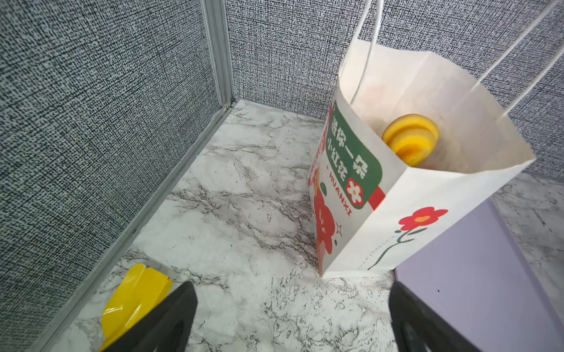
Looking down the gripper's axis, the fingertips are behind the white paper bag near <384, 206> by 7.3cm.
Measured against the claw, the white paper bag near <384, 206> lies right.
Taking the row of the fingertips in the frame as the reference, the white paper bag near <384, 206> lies above it.
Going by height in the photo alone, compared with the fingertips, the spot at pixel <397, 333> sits lower.
